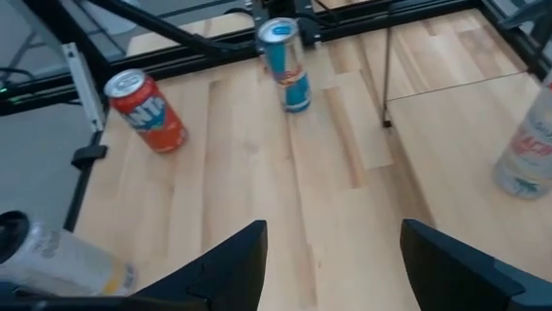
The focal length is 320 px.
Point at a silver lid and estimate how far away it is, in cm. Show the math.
Location: (123, 84)
Edge pixels: (105, 93), (144, 74)
Size in the image = sqrt((144 - 105)^2 + (93 - 74)^2) = 43 px
Physical size ≈ 5.6 cm
Depth = focal length * physical size / size in the image = 320 * 5.6 / 43 = 41.7 cm
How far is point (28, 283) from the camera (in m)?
0.284
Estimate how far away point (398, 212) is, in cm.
39.4
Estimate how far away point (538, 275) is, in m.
0.288
